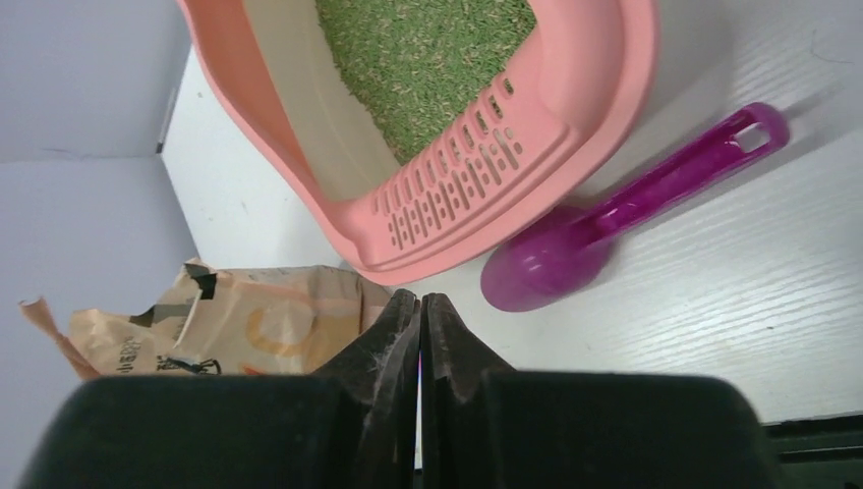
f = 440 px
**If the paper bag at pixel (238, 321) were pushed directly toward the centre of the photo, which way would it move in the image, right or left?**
Right

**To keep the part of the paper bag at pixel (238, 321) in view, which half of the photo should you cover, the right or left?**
Right

